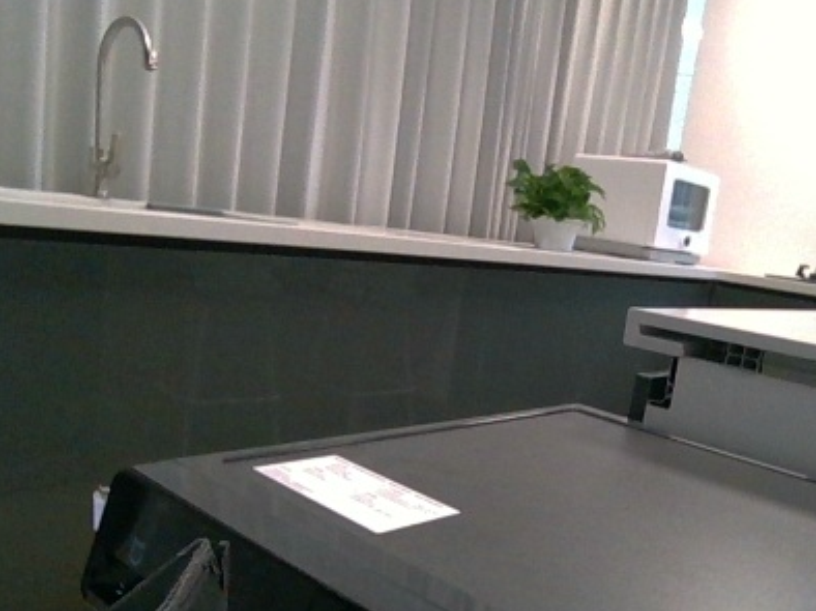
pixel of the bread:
no bread in this image
